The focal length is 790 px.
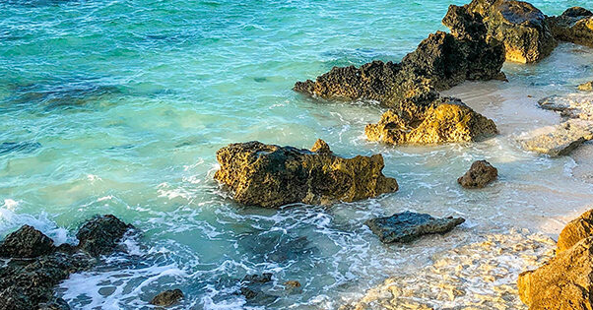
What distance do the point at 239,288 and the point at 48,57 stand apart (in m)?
11.9

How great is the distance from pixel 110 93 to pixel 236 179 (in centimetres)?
616

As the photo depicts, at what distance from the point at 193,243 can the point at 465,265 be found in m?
3.72

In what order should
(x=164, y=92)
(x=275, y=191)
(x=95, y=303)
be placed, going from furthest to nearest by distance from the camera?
1. (x=164, y=92)
2. (x=275, y=191)
3. (x=95, y=303)

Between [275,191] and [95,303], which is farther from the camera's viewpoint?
[275,191]

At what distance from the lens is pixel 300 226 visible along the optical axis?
11208 millimetres

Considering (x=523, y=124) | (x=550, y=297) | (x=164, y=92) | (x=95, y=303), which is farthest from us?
(x=164, y=92)

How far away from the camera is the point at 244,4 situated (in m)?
25.1

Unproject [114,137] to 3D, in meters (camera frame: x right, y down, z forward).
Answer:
(-3.24, -0.33, 14.86)

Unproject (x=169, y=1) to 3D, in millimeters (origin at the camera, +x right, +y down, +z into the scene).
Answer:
(-3910, -4817, 25347)

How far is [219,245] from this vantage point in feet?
35.9

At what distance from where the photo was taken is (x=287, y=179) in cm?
1187

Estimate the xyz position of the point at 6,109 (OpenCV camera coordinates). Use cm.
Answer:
(-565, -91, 1648)

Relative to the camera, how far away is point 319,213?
37.9 ft

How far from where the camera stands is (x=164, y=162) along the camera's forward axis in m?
13.7

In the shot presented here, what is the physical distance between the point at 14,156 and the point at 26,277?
4578 millimetres

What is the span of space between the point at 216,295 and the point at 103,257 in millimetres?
1891

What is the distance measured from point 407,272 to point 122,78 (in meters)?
10.6

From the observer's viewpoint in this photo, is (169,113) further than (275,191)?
Yes

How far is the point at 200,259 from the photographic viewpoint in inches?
419

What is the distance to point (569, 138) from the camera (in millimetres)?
12858

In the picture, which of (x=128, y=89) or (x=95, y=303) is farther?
(x=128, y=89)

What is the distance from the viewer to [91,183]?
13.0 m
